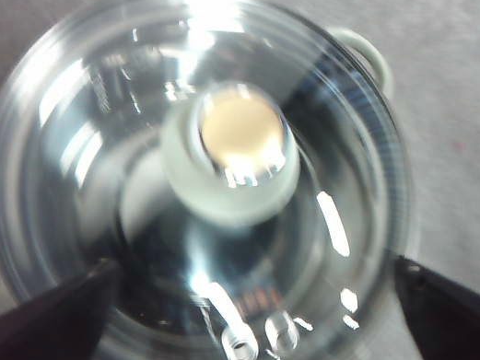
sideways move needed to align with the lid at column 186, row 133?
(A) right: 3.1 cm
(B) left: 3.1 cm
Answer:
(B) left: 3.1 cm
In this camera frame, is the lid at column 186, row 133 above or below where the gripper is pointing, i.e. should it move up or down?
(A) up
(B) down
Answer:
(A) up
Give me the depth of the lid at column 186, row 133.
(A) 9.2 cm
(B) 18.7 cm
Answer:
(B) 18.7 cm
